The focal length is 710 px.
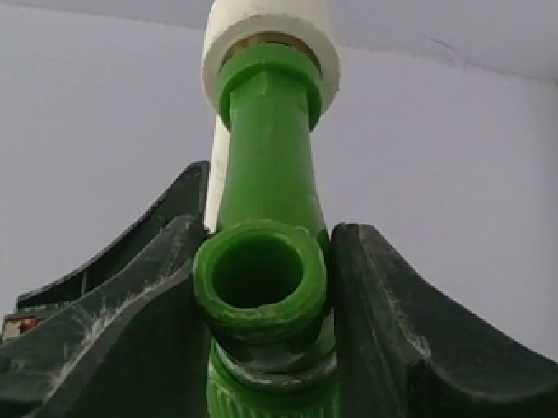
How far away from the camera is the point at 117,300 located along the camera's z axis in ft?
0.343

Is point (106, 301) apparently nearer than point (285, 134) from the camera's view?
Yes

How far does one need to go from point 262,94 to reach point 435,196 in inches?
24.38

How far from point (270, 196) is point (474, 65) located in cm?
76.3

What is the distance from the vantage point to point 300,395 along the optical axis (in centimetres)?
12.0

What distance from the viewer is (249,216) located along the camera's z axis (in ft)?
0.417

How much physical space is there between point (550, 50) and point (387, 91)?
0.194 metres

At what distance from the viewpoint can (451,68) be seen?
2.772 ft

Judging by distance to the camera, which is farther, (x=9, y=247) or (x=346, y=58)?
(x=346, y=58)

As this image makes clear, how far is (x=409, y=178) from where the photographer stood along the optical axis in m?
0.766

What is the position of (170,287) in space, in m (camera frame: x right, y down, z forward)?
(-0.016, 0.011, 0.107)

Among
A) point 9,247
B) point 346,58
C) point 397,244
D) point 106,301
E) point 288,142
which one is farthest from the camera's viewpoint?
point 346,58

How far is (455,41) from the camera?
80.4 centimetres

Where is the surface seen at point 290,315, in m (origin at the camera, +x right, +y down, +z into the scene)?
(0.002, 0.016, 0.110)

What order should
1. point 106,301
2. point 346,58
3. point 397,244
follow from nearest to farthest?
1. point 106,301
2. point 397,244
3. point 346,58

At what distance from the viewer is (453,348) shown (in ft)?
0.281

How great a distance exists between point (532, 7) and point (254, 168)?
698 mm

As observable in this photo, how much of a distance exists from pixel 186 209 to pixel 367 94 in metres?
0.487

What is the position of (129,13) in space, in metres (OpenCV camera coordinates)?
(-0.171, -0.224, 0.801)

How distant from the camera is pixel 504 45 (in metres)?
0.802

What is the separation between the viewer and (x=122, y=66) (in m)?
0.784

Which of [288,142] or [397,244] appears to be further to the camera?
[397,244]

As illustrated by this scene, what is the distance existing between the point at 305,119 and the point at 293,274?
5.4 cm
